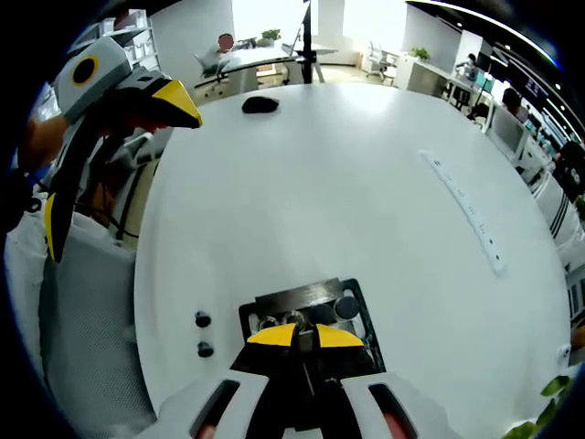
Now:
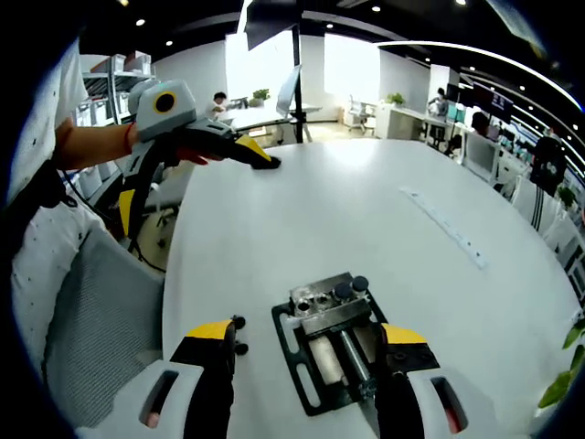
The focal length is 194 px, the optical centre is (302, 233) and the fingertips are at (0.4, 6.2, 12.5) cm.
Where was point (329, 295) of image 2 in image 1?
[303, 318]
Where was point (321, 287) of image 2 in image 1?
[296, 300]
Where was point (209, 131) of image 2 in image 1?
[137, 86]
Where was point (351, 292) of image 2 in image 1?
[333, 318]
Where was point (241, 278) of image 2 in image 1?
[218, 267]
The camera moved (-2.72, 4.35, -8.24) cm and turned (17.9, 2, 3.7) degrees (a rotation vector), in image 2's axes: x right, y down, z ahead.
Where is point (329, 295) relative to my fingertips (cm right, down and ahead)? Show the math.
Same point in image 1: (303, 318)
Lens distortion: small
Without the rotation = (303, 318) rotated by (-17.9, -2, -3.7) degrees = (305, 405)
Disparity in y = 405 − 295 = 110 px
Pixels from centre = 405 − 233 = 172 px
Depth = (focal length × move down − pixels from centre × move ahead) ÷ disparity = (194 × 4.35 − 172 × (-8.24)) ÷ 110 = (843.9 − (-1417.28)) ÷ 110 = 2261.18 ÷ 110 = 20.6 cm
Right of the camera ≈ 3.0 cm
Down from the camera ≈ 6.9 cm
From the fingertips = (right, down, depth) − fingertips = (3.0, 6.9, 20.6) − (0.4, 6.2, 12.5) = (2.6, 0.7, 8.1) cm
Between the fingers? no
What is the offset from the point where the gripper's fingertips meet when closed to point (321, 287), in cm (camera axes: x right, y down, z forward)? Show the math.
Same point in image 1: (296, 300)
Lens distortion: small
Without the rotation = (296, 300) rotated by (-17.9, -2, -3.7) degrees = (295, 380)
Disparity in y = 380 − 287 = 93 px
Pixels from centre = 380 − 233 = 147 px
Depth = (focal length × move down − pixels from centre × move ahead) ÷ disparity = (194 × 4.35 − 147 × (-8.24)) ÷ 93 = (843.9 − (-1211.28)) ÷ 93 = 2055.18 ÷ 93 = 22.1 cm
Right of the camera ≈ 2.2 cm
Down from the camera ≈ 6.4 cm
From the fingertips = (right, down, depth) − fingertips = (2.2, 6.4, 22.1) − (0.4, 6.2, 12.5) = (1.8, 0.2, 9.6) cm
Between the fingers? no
